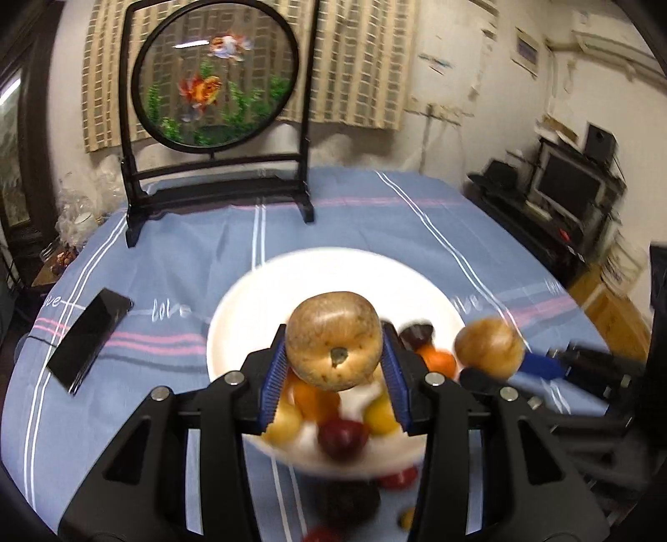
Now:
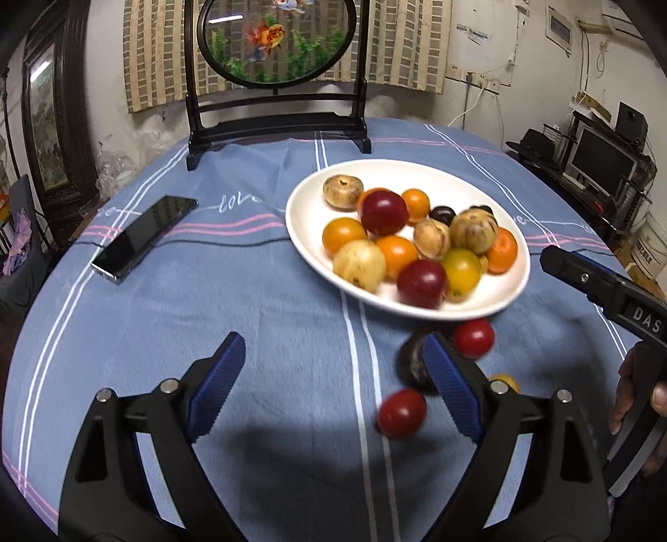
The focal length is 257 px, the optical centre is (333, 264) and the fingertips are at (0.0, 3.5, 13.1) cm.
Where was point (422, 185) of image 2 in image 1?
[362, 277]
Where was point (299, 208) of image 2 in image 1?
[221, 335]
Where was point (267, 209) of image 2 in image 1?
[195, 323]
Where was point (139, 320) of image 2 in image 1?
[97, 440]
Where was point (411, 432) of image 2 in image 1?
out of view
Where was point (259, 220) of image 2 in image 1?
[186, 341]
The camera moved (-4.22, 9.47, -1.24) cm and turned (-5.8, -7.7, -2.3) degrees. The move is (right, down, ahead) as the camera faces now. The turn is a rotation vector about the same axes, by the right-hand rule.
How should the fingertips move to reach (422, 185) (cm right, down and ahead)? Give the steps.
In image 1: (362, 277)
Lens distortion: too large to triangulate
Depth by eye ≈ 32.3 cm
Right of the camera ≈ 12.2 cm
Down from the camera ≈ -10.8 cm
Offset = (right, down, depth) - fingertips = (12.2, -10.8, 32.3) - (0.0, 3.5, 13.1) = (12.2, -14.3, 19.2) cm
Is that point where the fingertips would close? no
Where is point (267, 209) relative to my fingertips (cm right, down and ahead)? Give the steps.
In image 1: (195, 323)
Lens distortion: too large to triangulate
Depth by eye ≈ 27.0 cm
Right of the camera ≈ -7.2 cm
Down from the camera ≈ -6.1 cm
Offset = (right, down, depth) - fingertips = (-7.2, -6.1, 27.0) - (0.0, 3.5, 13.1) = (-7.2, -9.6, 13.9) cm
Is that point where the fingertips would close? no
